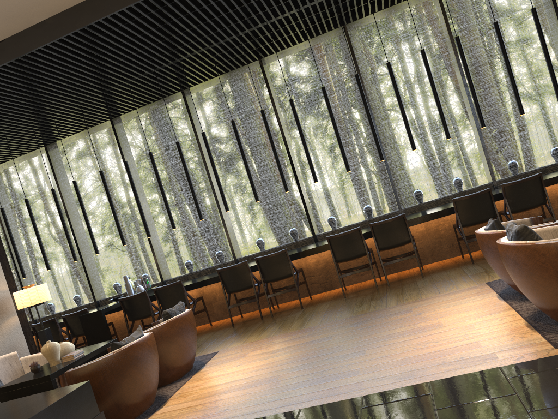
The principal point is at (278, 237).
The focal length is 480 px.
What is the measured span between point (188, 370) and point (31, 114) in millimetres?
5119

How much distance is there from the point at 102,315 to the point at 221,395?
3.56 m

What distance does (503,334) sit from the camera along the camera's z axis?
3254mm

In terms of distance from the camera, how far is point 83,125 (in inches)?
345

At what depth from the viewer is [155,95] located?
27.4 ft

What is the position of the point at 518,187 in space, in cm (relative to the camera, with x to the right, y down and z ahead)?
(283, -59, 570)

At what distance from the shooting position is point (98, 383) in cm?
370

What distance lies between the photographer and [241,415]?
3.25 metres

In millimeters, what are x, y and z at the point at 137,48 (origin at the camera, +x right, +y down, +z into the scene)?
(-1870, -2507, 6379)

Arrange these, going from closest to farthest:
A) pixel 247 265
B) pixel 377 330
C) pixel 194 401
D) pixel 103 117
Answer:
pixel 194 401, pixel 377 330, pixel 247 265, pixel 103 117

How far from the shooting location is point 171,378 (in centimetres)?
466

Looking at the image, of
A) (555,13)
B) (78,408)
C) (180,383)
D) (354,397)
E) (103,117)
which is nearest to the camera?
(354,397)

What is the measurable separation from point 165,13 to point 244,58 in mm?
2245

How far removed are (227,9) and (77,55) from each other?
2000 mm

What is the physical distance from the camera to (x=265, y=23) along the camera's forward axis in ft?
22.9

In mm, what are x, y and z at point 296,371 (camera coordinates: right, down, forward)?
(140, 1059, 3827)

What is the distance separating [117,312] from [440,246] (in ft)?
16.9

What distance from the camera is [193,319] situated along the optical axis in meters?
4.88

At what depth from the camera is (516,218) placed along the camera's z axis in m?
6.47

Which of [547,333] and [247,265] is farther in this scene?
[247,265]

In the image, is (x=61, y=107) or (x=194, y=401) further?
(x=61, y=107)

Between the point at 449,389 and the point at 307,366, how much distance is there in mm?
1424
